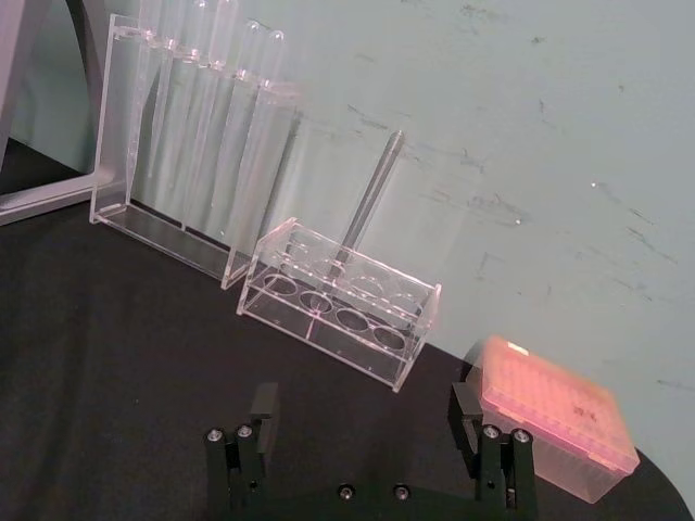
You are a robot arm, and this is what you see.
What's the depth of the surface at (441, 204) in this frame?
38 centimetres.

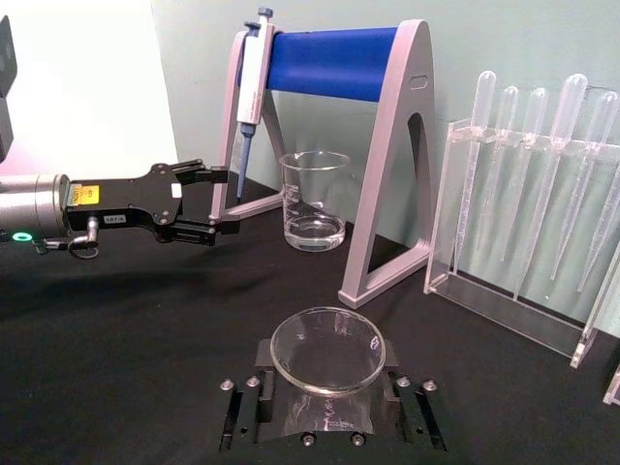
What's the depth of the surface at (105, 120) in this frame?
93 centimetres.

